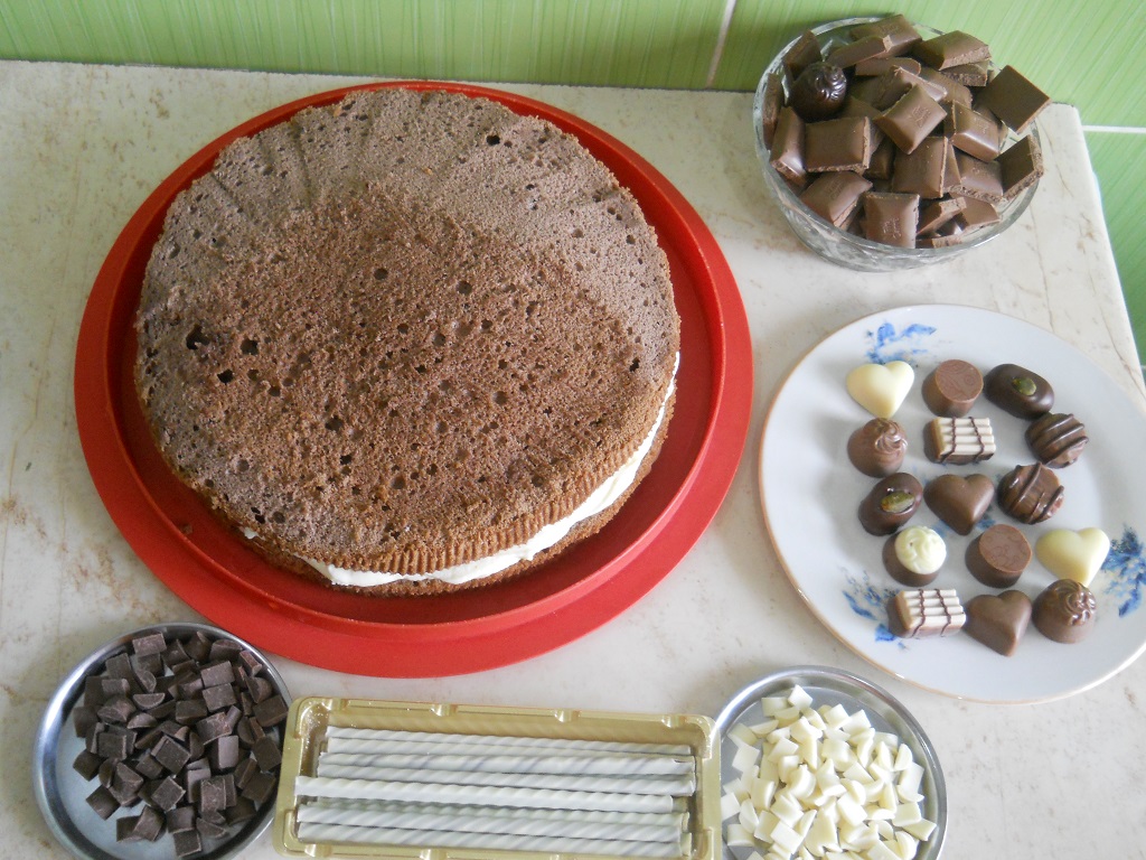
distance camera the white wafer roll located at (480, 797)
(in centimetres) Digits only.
62.4
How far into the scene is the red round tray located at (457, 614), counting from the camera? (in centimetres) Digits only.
66.4
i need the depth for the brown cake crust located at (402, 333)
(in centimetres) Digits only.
63.7
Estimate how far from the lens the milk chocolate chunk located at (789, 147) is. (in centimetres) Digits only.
71.9
